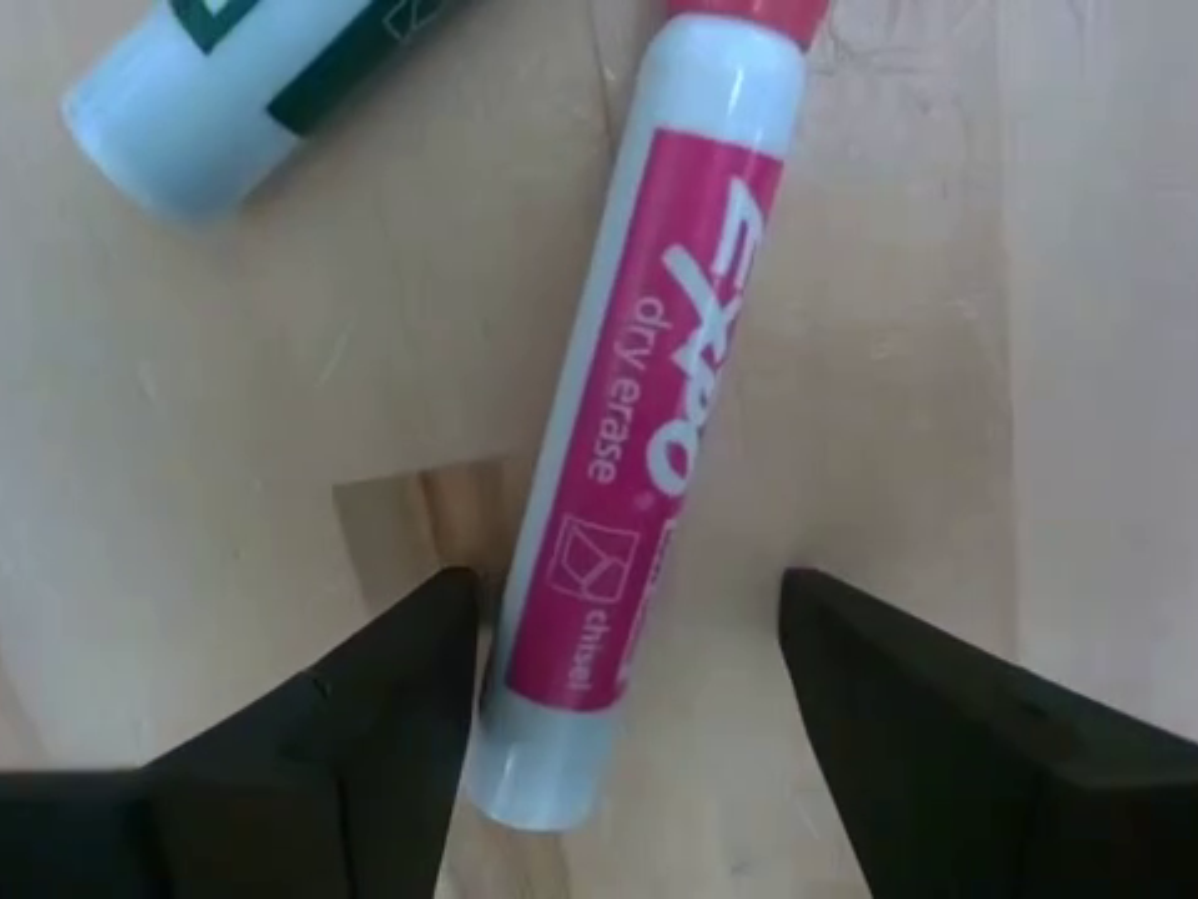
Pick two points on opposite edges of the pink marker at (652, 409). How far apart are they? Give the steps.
Real span ≈ 1.6 cm
Edges: (561, 385), (706, 424)
Span in the image = √((706 − 561)² + (424 − 385)²) = 150 px
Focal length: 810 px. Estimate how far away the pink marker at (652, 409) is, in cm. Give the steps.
Distance from the camera = focal length × real span ÷ span in the image = 810 × 1.6 ÷ 150 = 8.6 cm
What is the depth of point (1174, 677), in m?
0.107
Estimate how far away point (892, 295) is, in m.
0.095
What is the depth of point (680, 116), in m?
0.081
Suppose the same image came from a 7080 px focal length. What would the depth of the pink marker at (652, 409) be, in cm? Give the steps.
Distance from the camera = focal length × real span ÷ span in the image = 7080 × 1.6 ÷ 150 = 75.5 cm
